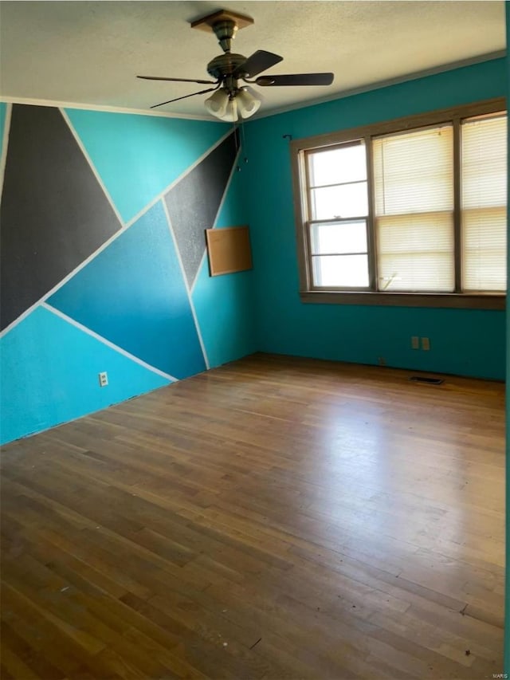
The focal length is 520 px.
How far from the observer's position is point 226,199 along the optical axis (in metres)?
5.66

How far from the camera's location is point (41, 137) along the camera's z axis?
160 inches

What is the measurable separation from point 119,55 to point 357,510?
2.99 m

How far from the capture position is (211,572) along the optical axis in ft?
7.50

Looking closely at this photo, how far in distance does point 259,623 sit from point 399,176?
12.9ft

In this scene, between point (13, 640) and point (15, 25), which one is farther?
point (15, 25)

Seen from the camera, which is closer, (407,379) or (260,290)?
(407,379)

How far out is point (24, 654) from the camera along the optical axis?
192 cm

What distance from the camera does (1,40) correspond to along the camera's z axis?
109 inches

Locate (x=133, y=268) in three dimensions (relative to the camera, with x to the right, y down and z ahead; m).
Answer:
(-1.12, -0.66, 4.79)

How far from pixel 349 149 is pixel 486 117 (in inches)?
50.0

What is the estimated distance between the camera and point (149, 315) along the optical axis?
4.96 m

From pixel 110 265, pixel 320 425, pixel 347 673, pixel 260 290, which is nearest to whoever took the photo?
pixel 347 673

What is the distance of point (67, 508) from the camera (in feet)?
9.68

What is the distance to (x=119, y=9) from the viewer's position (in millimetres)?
2559

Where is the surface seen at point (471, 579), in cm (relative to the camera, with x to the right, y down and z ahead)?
(87, 97, 210)

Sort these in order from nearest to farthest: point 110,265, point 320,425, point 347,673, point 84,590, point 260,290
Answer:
point 347,673, point 84,590, point 320,425, point 110,265, point 260,290

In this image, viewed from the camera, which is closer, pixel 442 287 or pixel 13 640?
pixel 13 640

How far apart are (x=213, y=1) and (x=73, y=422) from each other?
3.25 meters

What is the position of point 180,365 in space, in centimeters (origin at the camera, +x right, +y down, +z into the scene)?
(-76, 26, 532)

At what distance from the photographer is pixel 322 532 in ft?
8.22

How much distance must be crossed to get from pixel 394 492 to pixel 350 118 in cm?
353

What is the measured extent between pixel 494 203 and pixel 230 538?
3367 mm
